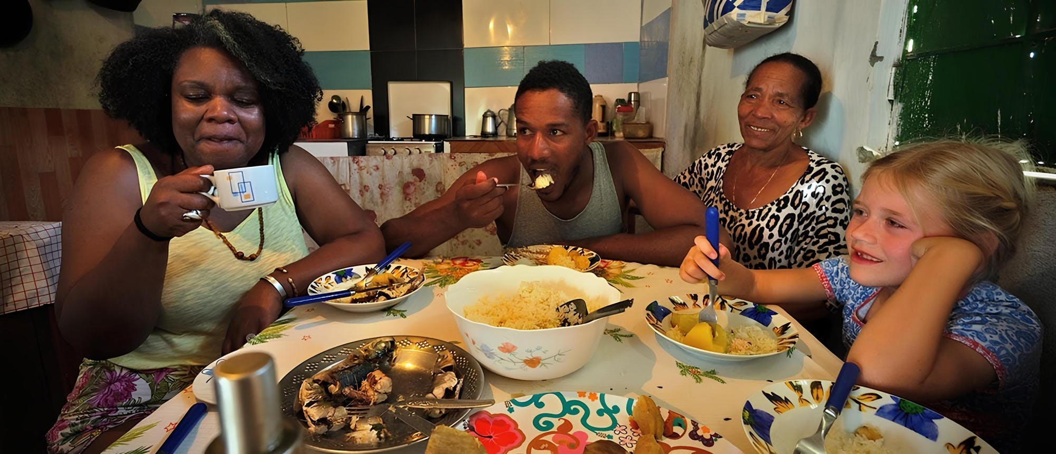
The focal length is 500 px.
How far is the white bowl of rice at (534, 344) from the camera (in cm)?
87.2
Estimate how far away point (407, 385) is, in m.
0.77
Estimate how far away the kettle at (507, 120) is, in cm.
487.1
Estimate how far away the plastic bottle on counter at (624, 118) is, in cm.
452.5
